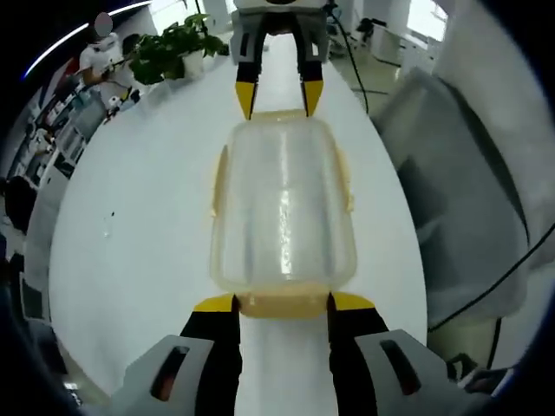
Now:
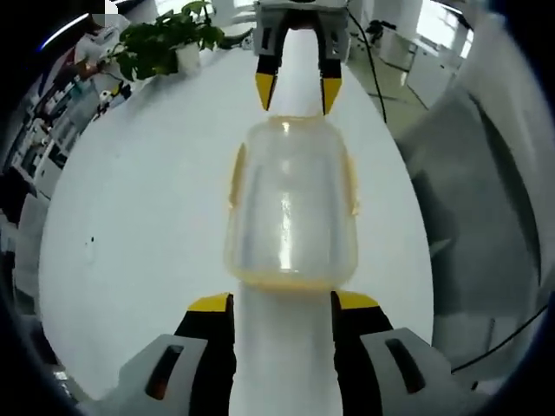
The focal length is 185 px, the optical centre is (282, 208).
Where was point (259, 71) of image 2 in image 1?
moved
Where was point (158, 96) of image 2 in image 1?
[165, 99]
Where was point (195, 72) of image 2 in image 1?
[199, 76]
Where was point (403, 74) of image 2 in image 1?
[397, 69]
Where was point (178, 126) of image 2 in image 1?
[189, 119]
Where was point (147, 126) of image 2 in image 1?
[161, 121]
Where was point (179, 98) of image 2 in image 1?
[187, 98]
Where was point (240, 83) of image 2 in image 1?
hidden
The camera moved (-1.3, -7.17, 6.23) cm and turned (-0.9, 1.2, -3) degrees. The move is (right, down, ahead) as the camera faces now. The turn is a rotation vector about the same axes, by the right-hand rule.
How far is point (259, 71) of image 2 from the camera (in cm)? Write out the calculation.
In image 1: it moved, so can't triangulate
Depth by eye ≈ 16.0 cm
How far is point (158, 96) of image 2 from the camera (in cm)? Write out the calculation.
In image 1: (165, 99)
Lens distortion: too large to triangulate
Depth by eye ≈ 39.2 cm
